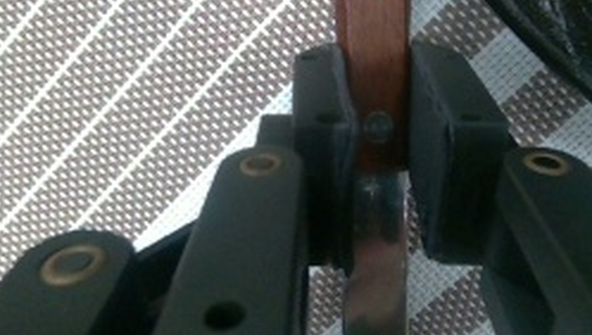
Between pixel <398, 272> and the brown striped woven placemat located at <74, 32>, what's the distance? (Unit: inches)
3.3 inches

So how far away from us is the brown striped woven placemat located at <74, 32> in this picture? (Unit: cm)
11.2 centimetres

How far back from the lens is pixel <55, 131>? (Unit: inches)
4.7 inches

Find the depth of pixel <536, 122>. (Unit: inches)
4.0 inches

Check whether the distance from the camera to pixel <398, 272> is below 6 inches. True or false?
true

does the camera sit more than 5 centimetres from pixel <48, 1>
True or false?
true

